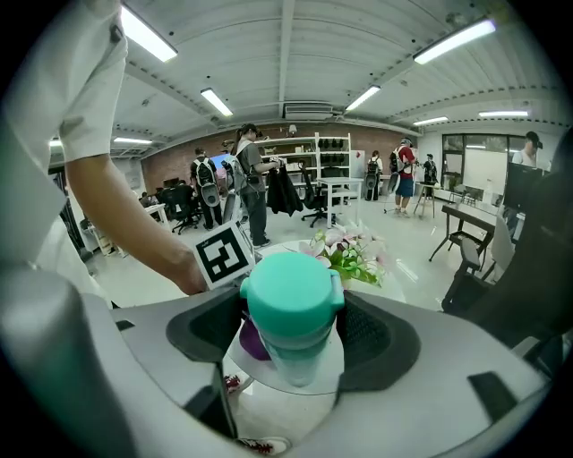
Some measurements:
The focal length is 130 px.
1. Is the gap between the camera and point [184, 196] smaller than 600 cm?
yep
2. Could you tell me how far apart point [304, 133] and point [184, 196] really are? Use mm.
3744
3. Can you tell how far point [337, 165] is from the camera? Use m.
3.624
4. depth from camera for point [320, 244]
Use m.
0.241
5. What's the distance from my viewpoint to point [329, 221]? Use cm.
211.2
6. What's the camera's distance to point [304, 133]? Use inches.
146.8
